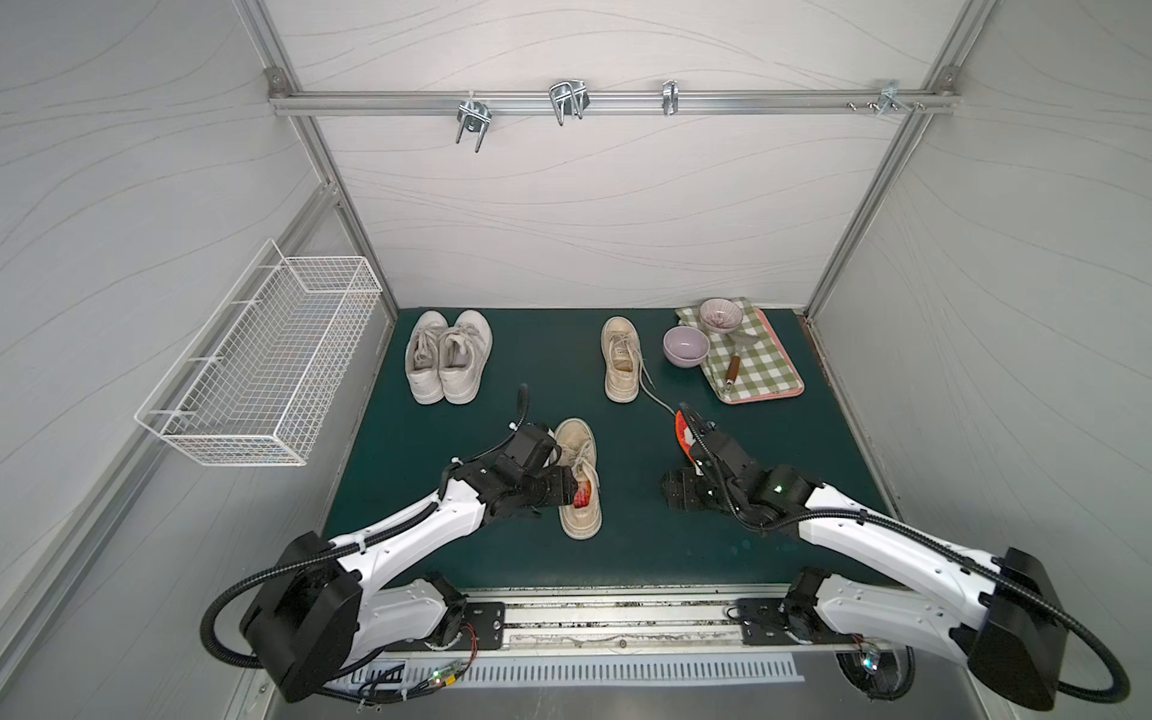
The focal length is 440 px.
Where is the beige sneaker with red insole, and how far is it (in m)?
(620, 336), 1.079 m
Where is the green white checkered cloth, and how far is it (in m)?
(754, 371), 1.102 m
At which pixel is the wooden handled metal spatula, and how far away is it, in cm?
(741, 342), 113.6 cm
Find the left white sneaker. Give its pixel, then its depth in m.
(422, 359), 1.040 m
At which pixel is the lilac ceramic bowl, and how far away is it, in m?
(684, 346), 1.125 m
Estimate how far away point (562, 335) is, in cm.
115.9
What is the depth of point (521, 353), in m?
1.138
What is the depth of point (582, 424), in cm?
96.0
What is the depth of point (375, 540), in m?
0.460
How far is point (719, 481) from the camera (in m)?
0.622
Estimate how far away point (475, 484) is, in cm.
60.6
